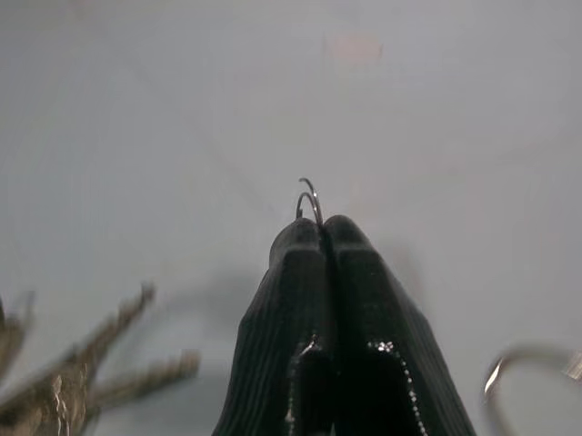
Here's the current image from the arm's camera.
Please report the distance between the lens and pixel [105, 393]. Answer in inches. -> It's 3.9 inches away.
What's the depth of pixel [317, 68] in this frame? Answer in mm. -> Roughly 243 millimeters from the viewpoint.
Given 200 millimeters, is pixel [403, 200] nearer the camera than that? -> Yes
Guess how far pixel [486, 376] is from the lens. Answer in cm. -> 10.1 centimeters from the camera.
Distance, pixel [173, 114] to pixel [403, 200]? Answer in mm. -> I'd say 131 millimeters.
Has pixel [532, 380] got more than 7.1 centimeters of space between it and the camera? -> Yes
